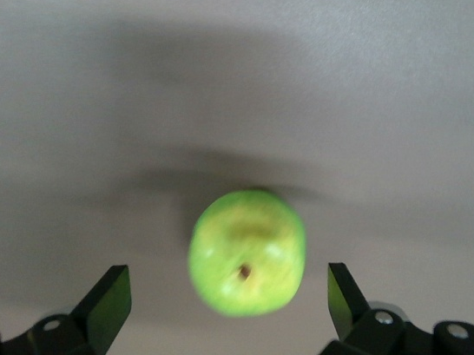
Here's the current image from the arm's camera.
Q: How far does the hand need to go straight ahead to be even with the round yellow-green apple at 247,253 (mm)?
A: 41 mm in the pointing direction.
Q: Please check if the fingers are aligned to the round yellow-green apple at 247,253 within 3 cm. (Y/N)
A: Y.
